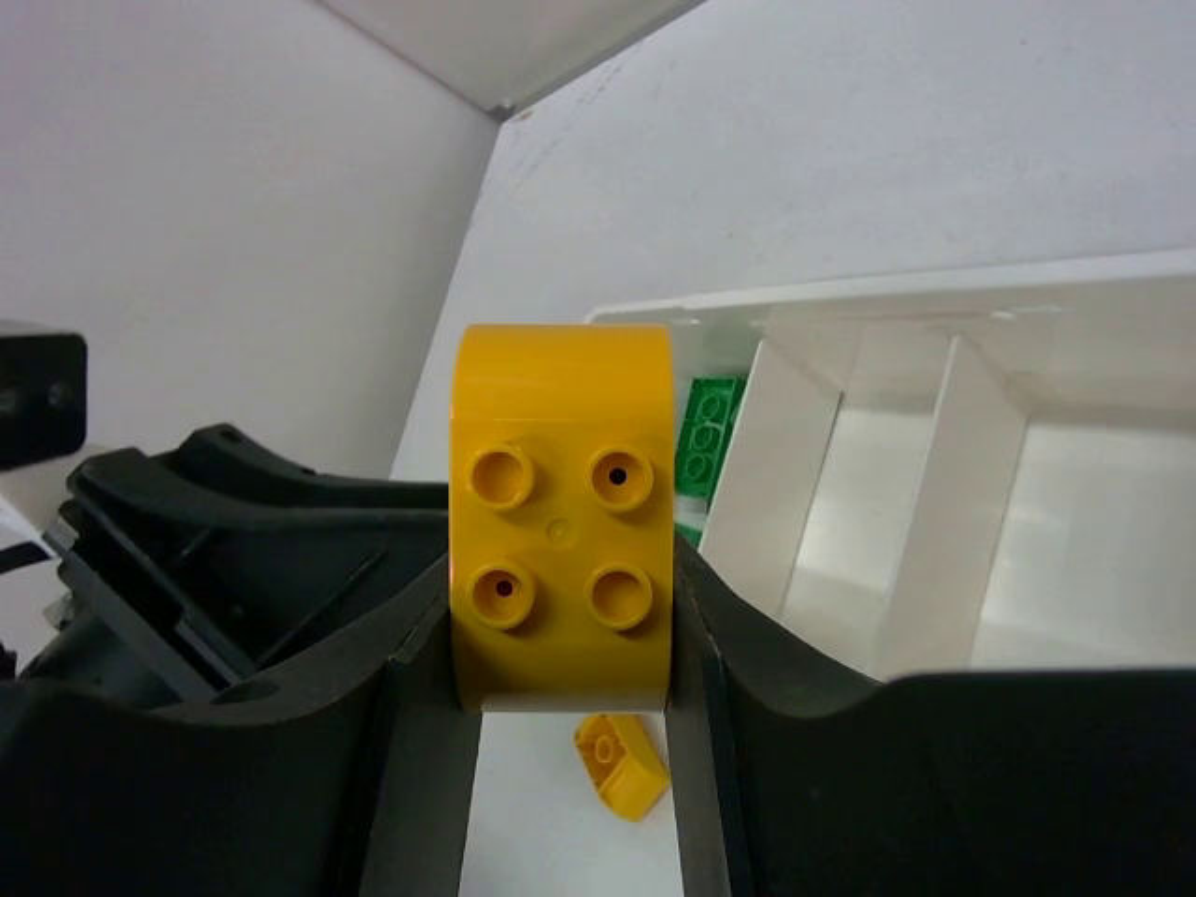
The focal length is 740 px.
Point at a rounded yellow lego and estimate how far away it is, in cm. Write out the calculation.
Position in the image: (563, 410)
Opposite edges: (561, 327), (561, 707)
Size in the image = 707 - 327 = 380 px
Physical size ≈ 5.9 cm
Distance = focal length · physical size / size in the image = 740 · 5.9 / 380 = 11.5 cm
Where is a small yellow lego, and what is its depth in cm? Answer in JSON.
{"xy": [621, 761], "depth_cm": 36.4}
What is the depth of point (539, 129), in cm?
72.2
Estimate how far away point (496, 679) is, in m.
0.11
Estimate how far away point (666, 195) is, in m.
0.52
